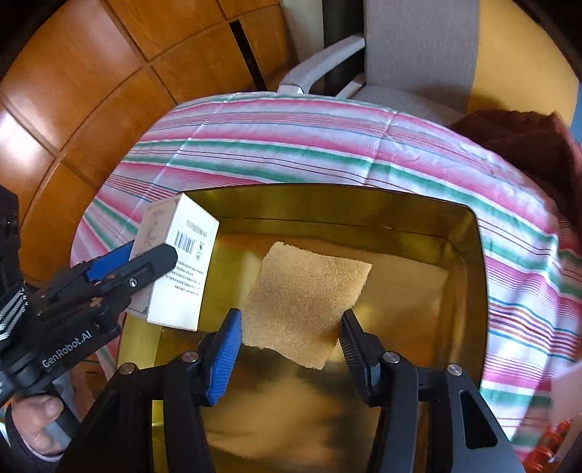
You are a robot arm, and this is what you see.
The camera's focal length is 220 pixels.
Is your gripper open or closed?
Your gripper is open, with its fingers spread apart.
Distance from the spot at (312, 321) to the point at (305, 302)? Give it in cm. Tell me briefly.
Close to 1.1 centimeters.
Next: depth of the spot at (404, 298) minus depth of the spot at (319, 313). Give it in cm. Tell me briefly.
Something like 4.8 centimeters.
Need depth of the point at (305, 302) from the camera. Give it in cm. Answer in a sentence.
That's 12.0 centimeters.
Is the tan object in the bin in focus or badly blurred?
Mostly in focus
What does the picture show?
A gripper with blue-tipped fingers reaches into a golden-brown bin holding a tan, faceted object and a white box, on a table with a striped cloth.
